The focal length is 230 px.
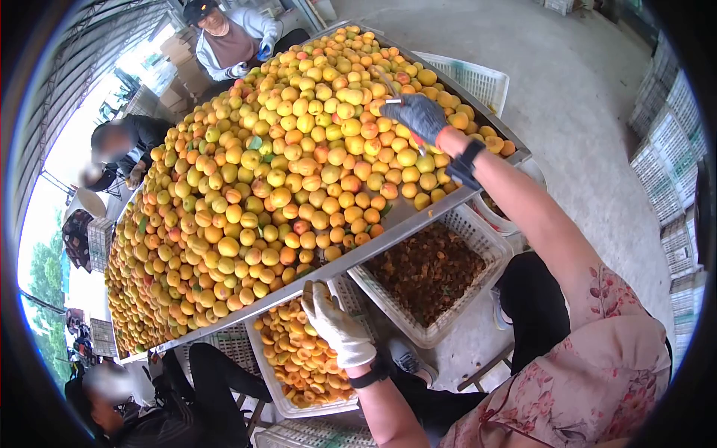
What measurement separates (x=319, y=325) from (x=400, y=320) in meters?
0.29

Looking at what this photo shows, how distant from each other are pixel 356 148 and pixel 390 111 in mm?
169

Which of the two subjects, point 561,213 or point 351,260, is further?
point 351,260

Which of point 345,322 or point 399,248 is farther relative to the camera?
point 399,248

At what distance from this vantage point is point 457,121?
0.46m

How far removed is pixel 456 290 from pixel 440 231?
22.1cm

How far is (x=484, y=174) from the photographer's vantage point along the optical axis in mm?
290

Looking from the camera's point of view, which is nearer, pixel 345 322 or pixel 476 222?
pixel 345 322

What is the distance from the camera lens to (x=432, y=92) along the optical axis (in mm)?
504

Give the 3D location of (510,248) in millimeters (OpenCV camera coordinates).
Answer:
(383, 93, 507)

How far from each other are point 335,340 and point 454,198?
1.064ft

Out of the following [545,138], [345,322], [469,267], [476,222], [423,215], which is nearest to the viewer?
[345,322]

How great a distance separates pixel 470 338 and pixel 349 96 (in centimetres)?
83.7

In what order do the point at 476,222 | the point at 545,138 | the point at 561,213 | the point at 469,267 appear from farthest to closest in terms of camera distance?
1. the point at 545,138
2. the point at 469,267
3. the point at 476,222
4. the point at 561,213

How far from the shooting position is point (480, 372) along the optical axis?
595mm

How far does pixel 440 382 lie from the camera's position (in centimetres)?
62.1

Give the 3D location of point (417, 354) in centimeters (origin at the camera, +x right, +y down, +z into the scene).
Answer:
(18.2, 47.7, 65.4)

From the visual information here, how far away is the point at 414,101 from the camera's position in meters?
0.33

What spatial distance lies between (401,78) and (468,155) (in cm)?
37.6

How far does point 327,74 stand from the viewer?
19.85 inches

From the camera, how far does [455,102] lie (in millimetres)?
499

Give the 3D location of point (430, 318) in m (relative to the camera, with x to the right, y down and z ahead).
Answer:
(0.228, 0.355, 0.696)

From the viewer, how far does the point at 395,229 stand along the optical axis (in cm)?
42.6
